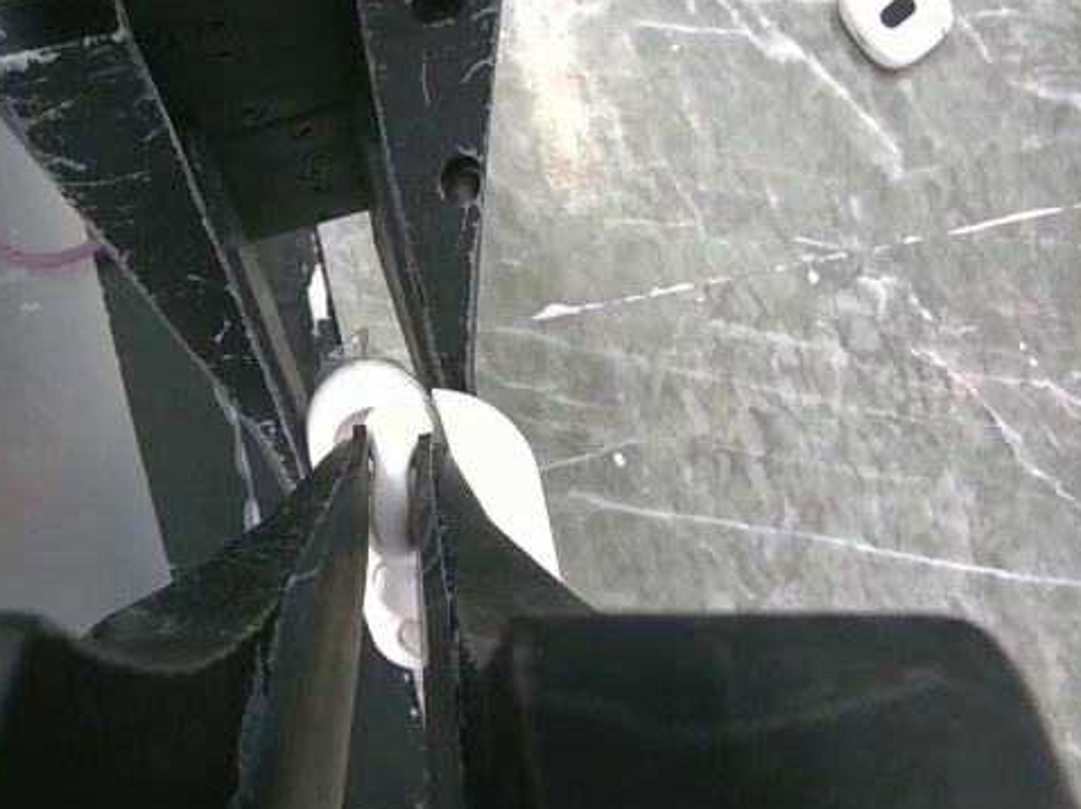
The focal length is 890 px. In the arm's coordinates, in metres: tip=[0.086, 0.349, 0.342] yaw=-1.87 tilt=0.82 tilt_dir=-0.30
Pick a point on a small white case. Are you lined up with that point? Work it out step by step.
Small white case: at (894, 3)
Spot straight below the gripper: (390, 452)
Error right in the picture ≈ 0.239 m
Error up in the picture ≈ 0.176 m
Picture right, in the arm's axes = (cos(yaw), sin(yaw)) = (cos(-1.87), sin(-1.87)) = (-0.295, -0.956)
Picture up, in the arm's axes = (-sin(yaw), cos(yaw)) = (0.956, -0.295)
Move = error right · picture right + error up · picture up = 0.239 · (-0.295, -0.956) + 0.176 · (0.956, -0.295) = (0.098, -0.280) m
Target = tip + move = (0.086, 0.349) + (0.098, -0.280) = (0.184, 0.069) m
Length of the move = √(0.098² + (-0.280)²) = 0.297 m
Lined up (within 0.02 m)? 0.297 ≥ 0.02, so no
